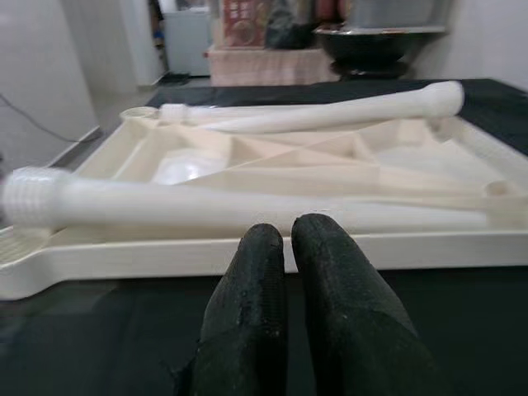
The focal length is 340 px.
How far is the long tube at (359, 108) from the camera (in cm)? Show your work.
Real size ~ 35.0 cm
Opposite edges: (203, 126), (464, 97)
Size in the image = sqrt((464 - 203)**2 + (126 - 97)**2) = 263 px
Depth = focal length * real size / size in the image = 340 * 35.0 / 263 = 45.2 cm
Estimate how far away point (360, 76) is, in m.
1.067
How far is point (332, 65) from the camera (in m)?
1.126
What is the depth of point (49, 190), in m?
0.241
